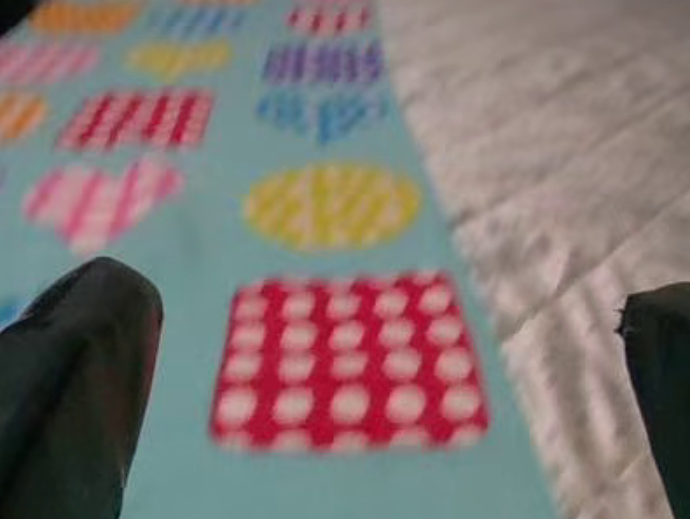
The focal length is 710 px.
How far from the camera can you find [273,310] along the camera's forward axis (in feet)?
1.354

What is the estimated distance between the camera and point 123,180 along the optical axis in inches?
21.89

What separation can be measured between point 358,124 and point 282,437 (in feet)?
1.286

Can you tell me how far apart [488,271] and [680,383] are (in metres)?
0.375

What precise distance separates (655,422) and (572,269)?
0.384 m

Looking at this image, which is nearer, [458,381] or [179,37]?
[458,381]

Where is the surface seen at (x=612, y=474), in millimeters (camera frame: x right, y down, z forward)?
(121, 98, 322)

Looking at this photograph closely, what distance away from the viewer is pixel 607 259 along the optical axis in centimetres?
47.6

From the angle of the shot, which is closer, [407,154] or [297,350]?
[297,350]

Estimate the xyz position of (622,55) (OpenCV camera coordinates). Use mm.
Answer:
(329, -242, 852)

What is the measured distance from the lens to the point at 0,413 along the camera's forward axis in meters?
0.061

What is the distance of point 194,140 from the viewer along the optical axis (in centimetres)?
62.4

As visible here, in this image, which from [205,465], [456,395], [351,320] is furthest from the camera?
[351,320]

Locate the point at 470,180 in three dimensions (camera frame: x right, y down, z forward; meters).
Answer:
(0.100, -0.062, 0.574)

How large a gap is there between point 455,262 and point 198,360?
182mm

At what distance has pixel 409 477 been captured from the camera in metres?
0.311

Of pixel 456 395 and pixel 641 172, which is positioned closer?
pixel 456 395

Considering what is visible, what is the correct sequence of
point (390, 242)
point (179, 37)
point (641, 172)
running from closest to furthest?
point (390, 242) < point (641, 172) < point (179, 37)

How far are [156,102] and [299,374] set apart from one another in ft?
1.409

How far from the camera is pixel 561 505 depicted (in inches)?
12.05

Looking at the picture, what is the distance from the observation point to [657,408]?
9.5 cm

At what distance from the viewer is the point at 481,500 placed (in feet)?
0.990
